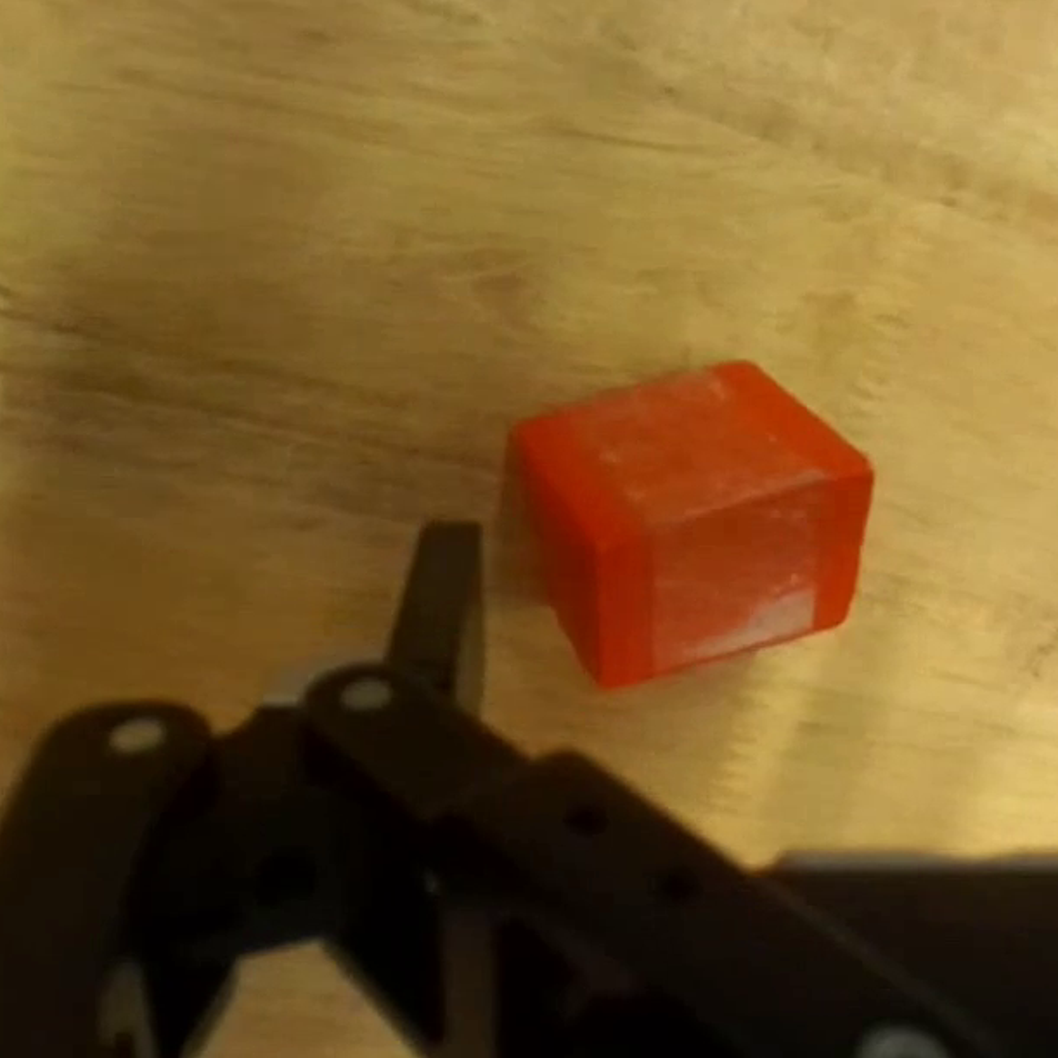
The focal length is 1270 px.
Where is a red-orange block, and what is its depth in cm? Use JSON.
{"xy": [698, 527], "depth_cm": 16.4}
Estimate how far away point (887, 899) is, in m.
0.091
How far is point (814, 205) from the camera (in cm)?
20.2
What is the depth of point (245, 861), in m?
0.111
